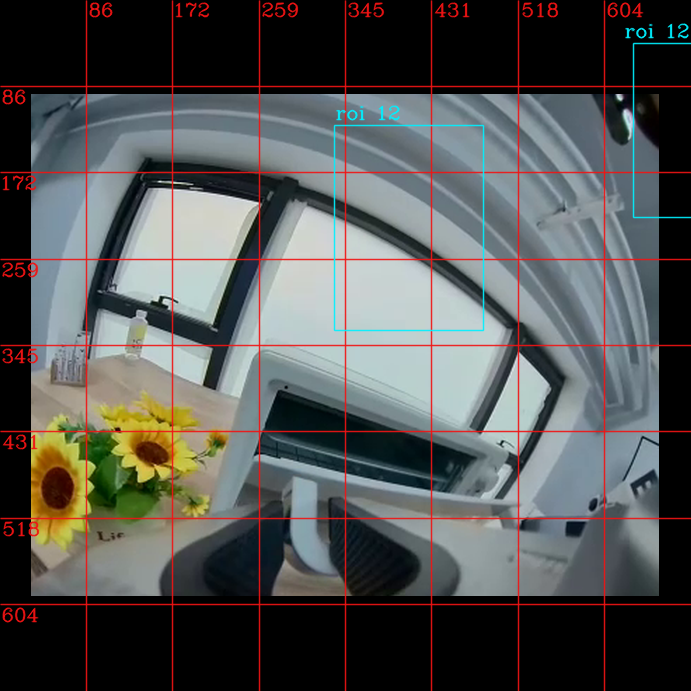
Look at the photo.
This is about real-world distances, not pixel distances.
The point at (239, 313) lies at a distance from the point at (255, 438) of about 89 centimetres.
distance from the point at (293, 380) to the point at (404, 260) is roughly 120 centimetres
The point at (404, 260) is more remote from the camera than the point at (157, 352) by 34 centimetres.
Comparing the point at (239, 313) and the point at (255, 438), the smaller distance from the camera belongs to the point at (255, 438).
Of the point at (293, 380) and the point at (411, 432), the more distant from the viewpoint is the point at (411, 432).
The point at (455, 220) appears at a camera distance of 90 centimetres.
